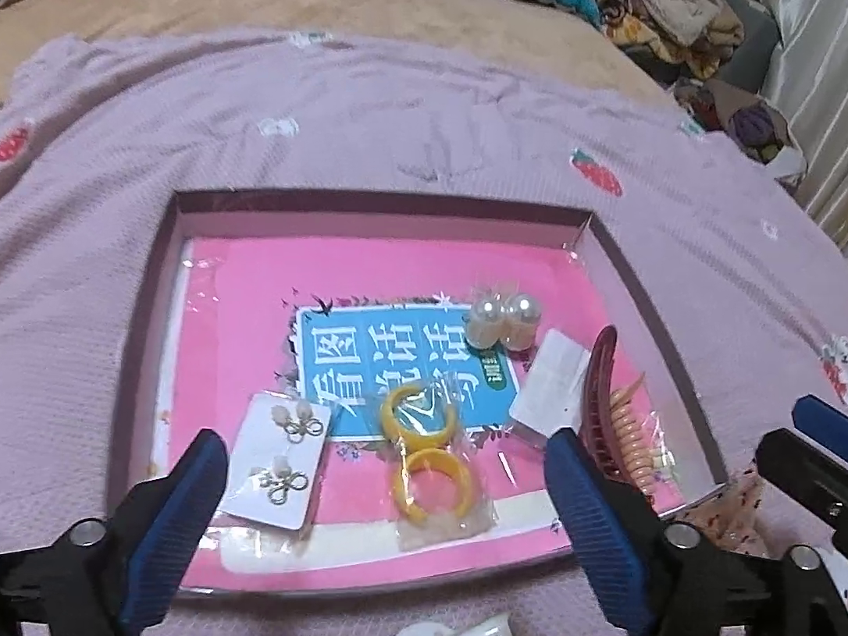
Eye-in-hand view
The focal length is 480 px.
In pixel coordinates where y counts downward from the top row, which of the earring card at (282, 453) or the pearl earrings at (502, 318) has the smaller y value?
the pearl earrings

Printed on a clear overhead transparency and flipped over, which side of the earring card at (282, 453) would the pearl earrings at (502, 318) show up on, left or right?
left

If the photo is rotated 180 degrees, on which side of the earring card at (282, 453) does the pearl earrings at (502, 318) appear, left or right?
left

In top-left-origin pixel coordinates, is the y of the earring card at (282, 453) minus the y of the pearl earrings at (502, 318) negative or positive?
positive

